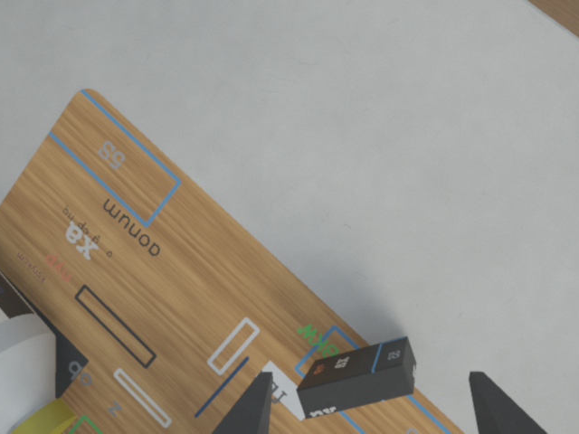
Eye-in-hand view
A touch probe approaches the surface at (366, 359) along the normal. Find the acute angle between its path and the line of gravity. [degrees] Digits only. 90
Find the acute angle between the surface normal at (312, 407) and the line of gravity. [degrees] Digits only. 0
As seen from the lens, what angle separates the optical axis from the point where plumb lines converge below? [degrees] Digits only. 18
